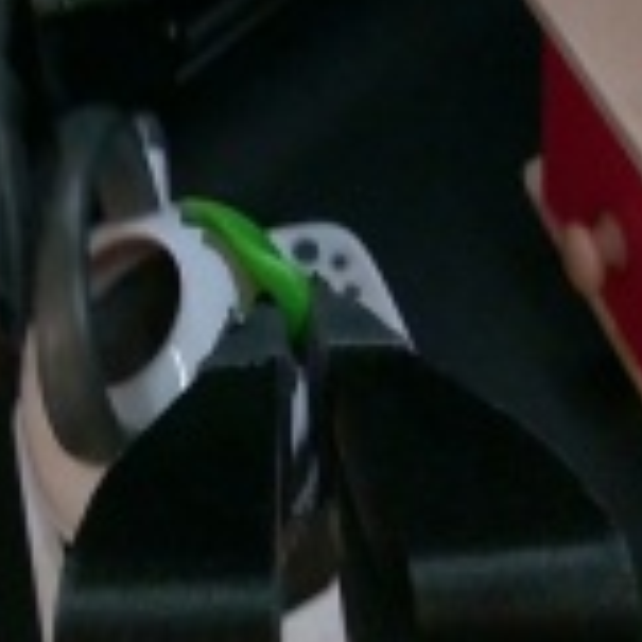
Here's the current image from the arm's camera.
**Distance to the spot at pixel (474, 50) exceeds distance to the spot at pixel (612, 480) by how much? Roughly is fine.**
11 cm.

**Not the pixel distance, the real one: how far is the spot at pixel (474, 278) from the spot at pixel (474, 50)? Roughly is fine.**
11 cm.

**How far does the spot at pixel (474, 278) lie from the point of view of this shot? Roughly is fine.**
40 cm.

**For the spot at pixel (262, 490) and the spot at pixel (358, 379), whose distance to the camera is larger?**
The spot at pixel (358, 379).

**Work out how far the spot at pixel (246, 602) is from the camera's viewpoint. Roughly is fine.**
7 cm.

